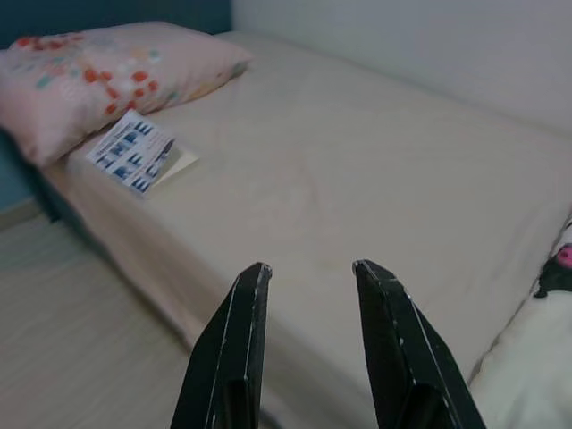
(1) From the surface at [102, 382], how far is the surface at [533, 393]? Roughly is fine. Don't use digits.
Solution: thirty-four inches
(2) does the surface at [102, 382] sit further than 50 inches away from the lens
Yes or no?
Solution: no
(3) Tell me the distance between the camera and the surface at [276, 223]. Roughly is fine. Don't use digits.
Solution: twenty-five inches
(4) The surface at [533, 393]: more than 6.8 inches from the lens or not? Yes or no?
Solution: yes
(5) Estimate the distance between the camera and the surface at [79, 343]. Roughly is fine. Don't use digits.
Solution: thirty-six inches
